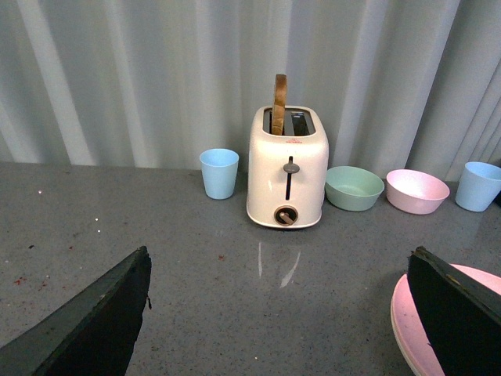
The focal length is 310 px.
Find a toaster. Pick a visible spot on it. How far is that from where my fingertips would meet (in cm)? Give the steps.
Where the fingertips would meet: at (277, 258), depth ≈ 10.2 cm
Toaster: at (287, 164), depth ≈ 47.0 cm
Ahead = object depth - fingertip depth = 47.0 - 10.2 = 36.8 cm
Right of the fingertips ≈ 4.7 cm
Down from the fingertips ≈ -6.4 cm
Straight-line distance = sqrt(ahead^2 + right^2 + down^2) = sqrt(36.8^2 + 4.7^2 + (-6.4)^2) = 37.6 cm
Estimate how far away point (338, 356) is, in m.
0.363
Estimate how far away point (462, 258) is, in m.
0.514
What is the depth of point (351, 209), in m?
0.620
